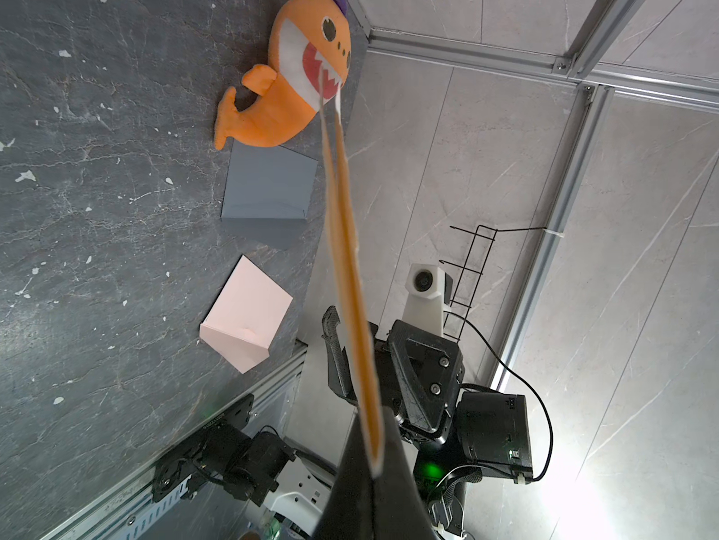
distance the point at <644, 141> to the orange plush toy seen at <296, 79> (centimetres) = 64.4
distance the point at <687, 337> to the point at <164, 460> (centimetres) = 92.8
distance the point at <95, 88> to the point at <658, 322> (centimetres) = 89.0
